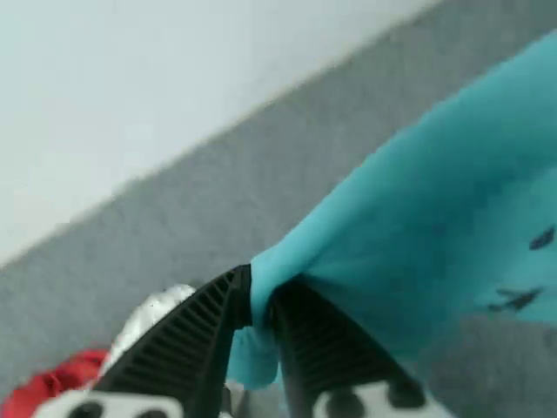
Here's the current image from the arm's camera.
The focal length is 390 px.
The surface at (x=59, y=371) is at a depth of 40.0 centimeters.
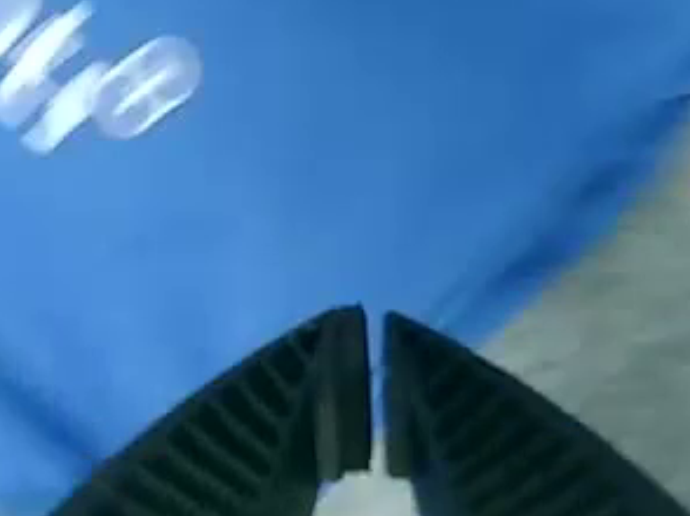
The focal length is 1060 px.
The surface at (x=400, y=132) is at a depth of 20.1 centimeters.
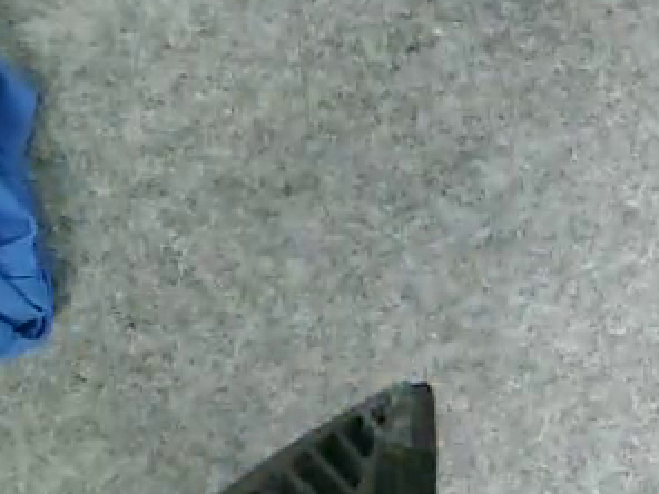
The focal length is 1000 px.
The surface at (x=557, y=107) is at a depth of 29.9 centimeters.
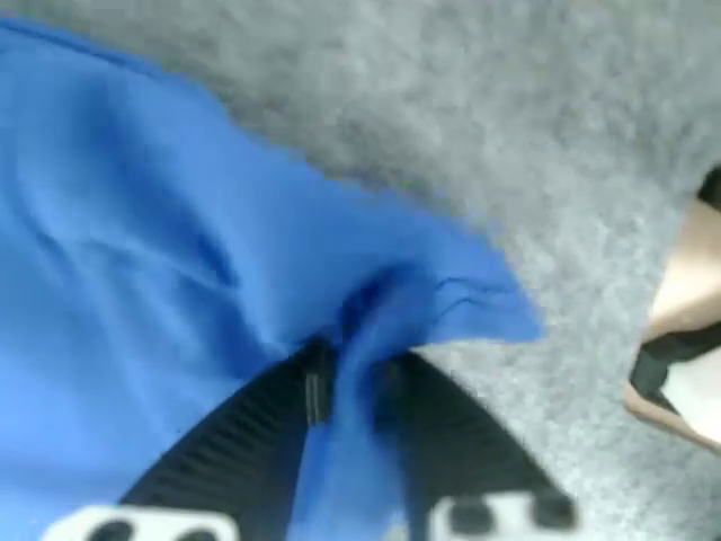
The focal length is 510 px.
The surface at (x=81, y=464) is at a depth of 13.0 centimeters.
